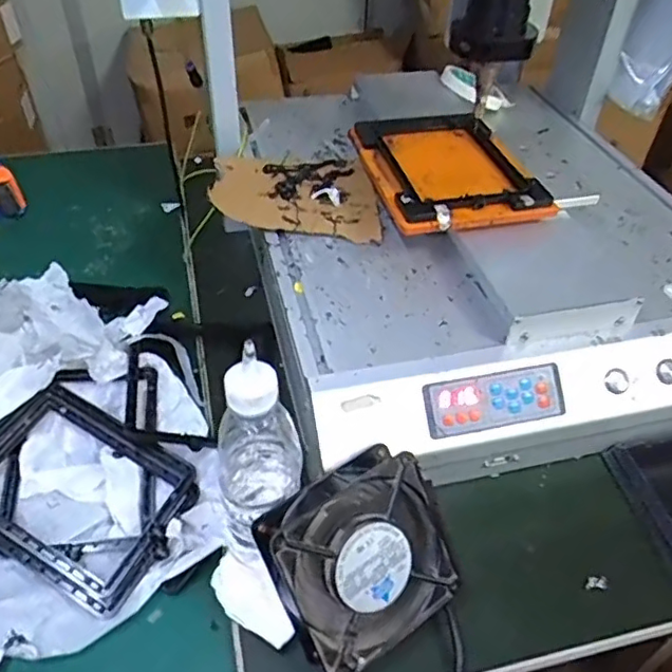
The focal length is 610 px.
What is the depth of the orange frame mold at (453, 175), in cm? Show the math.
Endpoints: (349, 132), (558, 212)
True size ≈ 23.2 cm
Size in pixels = sqrt((558 - 349)^2 + (212 - 132)^2) = 224 px
Distance = focal length * true size / size in pixels = 610 * 23.2 / 224 = 63.2 cm
